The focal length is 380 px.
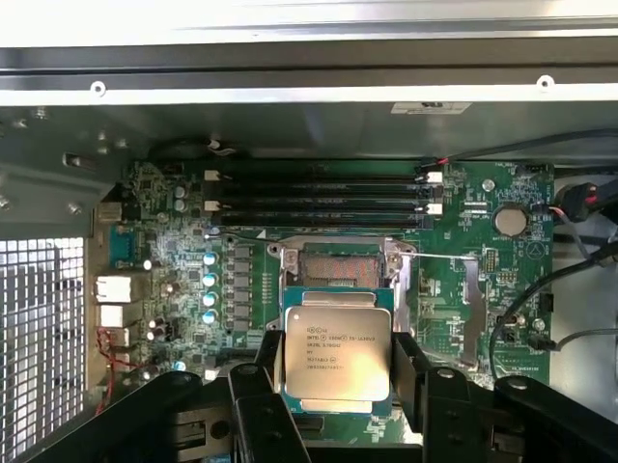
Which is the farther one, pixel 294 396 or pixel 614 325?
pixel 614 325

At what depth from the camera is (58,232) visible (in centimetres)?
21.3

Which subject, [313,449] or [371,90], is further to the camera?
[371,90]

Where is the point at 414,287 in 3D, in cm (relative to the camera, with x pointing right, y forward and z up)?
(7.4, 26.4, -3.6)

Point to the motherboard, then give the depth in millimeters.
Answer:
(511, 288), 259 millimeters

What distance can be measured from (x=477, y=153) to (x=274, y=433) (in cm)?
21.6

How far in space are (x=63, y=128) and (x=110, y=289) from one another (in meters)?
0.124

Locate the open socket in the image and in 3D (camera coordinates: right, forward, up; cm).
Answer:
[340,262], at (2.2, 26.1, -1.8)

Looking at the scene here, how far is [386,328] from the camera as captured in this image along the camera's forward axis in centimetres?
14.1

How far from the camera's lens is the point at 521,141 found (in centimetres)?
21.0

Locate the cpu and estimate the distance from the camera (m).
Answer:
[336, 352], 0.141 m

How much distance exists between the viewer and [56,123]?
149 mm

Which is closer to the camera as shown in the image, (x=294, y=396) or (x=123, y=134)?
(x=294, y=396)

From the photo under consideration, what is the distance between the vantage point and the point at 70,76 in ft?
0.401

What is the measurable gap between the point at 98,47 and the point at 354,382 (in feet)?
0.471

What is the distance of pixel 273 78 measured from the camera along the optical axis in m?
0.117

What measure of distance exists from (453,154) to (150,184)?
21.3 cm

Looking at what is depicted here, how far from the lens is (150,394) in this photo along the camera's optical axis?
0.310 feet

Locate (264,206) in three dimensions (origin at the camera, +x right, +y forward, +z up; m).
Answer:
(-0.031, 0.269, 0.020)

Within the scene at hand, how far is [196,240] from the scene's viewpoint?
0.274 metres
